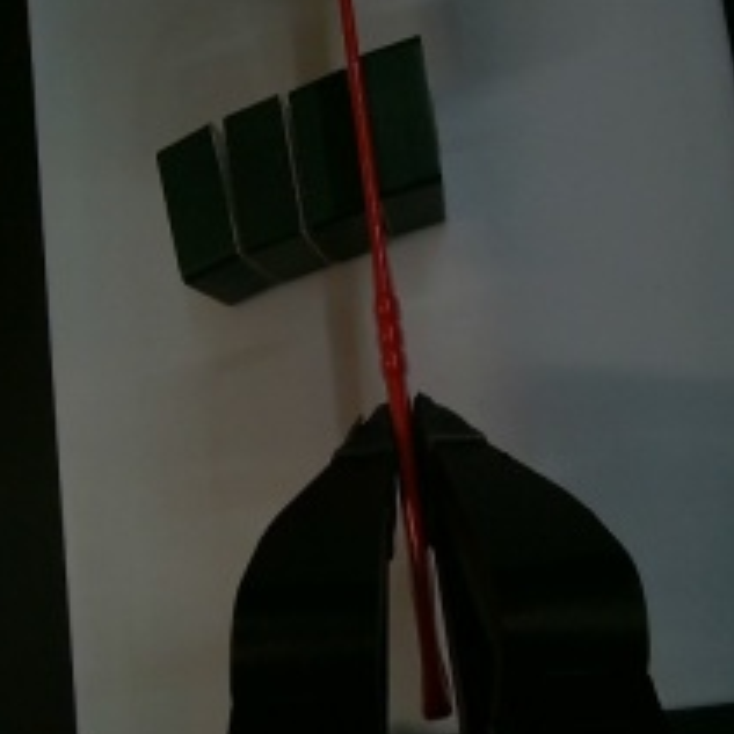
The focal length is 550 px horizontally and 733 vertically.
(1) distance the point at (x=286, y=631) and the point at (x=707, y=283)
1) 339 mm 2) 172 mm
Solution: 2)
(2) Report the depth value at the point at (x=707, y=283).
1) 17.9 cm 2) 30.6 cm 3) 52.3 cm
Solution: 1)
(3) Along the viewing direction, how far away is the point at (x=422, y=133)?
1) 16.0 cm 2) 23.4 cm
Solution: 1)
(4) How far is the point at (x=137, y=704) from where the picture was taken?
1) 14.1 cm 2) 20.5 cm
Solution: 2)
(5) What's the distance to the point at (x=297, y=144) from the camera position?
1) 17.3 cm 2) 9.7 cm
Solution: 1)
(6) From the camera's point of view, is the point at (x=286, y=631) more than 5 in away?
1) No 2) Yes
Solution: 1)
